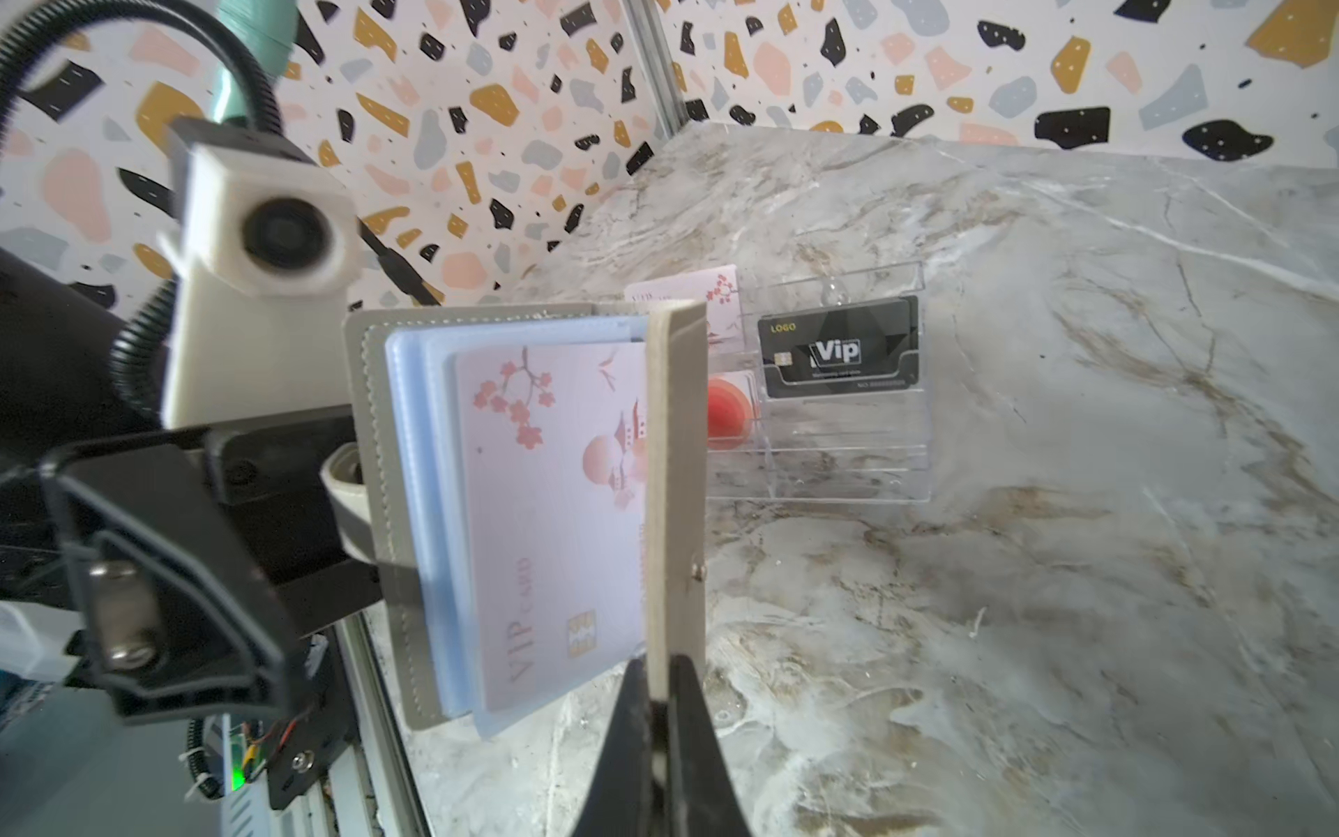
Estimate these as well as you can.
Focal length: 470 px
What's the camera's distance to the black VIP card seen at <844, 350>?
about 11.7 inches
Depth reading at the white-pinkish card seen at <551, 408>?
about 4.2 inches
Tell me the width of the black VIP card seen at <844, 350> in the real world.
about 2.1 inches
